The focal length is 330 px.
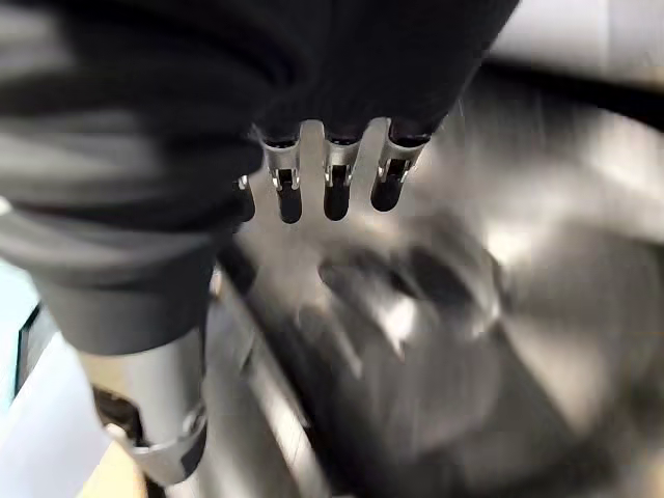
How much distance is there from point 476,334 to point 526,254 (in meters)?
0.05

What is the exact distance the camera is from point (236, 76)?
4.9 centimetres

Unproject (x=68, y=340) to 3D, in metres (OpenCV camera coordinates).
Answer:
(-0.045, 0.014, 0.060)

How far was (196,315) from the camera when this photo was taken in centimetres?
6.7

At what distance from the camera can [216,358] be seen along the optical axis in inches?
9.40

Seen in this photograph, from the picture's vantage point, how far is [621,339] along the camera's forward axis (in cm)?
13.5

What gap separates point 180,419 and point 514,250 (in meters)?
0.17

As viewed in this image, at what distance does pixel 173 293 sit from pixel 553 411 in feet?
0.53

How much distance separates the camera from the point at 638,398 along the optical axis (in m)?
0.13

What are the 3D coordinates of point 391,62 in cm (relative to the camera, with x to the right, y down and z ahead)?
(1.5, -4.1, 6.7)

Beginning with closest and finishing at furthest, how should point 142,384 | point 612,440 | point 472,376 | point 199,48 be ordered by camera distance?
point 199,48
point 142,384
point 612,440
point 472,376

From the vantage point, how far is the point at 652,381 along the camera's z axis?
12.6 cm

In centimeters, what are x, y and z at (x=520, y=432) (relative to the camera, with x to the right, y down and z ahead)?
(8.9, 7.3, 14.3)

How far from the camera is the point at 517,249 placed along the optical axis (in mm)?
166

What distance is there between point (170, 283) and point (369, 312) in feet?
0.49

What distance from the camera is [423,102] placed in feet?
0.27

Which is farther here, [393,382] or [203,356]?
[393,382]

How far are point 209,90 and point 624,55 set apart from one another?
203 millimetres

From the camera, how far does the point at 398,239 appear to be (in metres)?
0.20

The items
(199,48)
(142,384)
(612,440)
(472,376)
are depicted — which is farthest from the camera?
(472,376)

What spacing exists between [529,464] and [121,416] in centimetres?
15.6

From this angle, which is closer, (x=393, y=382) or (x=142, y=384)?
(x=142, y=384)

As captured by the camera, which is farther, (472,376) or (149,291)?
(472,376)
